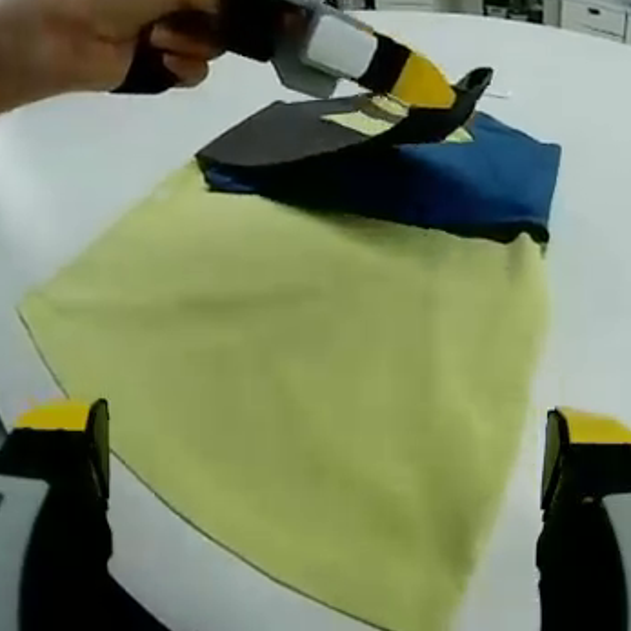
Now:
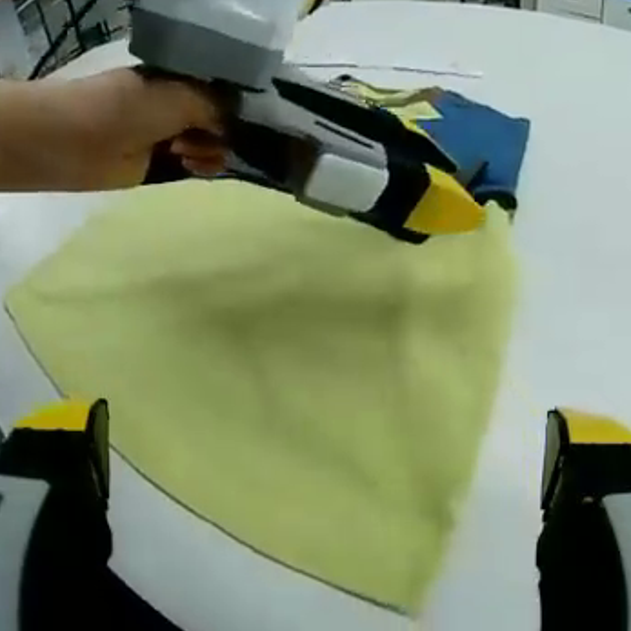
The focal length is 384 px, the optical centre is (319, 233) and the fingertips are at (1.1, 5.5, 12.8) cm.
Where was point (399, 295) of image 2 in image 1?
[425, 320]
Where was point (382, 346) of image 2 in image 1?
[405, 371]
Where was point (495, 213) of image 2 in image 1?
[527, 246]
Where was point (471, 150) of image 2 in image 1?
[503, 175]
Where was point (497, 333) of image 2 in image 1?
[524, 368]
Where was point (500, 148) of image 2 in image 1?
[532, 175]
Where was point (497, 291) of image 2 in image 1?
[526, 325]
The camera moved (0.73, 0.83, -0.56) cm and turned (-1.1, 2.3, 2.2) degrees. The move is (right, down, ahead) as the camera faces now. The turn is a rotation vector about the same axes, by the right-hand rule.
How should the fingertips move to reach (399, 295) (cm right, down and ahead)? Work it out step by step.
In image 1: (425, 320)
Lens distortion: too large to triangulate
Depth: about 20.6 cm
Right of the camera = (x - centre x) * depth / focal length = (399 - 319) * 20.6 / 384 = 4.3 cm
Down from the camera = (y - centre y) * depth / focal length = (295 - 233) * 20.6 / 384 = 3.3 cm
Offset = (right, down, depth) - fingertips = (4.3, 3.3, 20.6) - (1.1, 5.5, 12.8) = (3.2, -2.2, 7.8) cm
If I closed now, would that point be between the fingertips? no
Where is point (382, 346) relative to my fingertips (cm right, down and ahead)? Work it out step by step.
In image 1: (405, 371)
Lens distortion: too large to triangulate
Depth: about 18.5 cm
Right of the camera: about 3.2 cm
Down from the camera: about 5.7 cm
Offset = (right, down, depth) - fingertips = (3.2, 5.7, 18.5) - (1.1, 5.5, 12.8) = (2.1, 0.2, 5.7) cm
If I closed now, would that point be between the fingertips? no
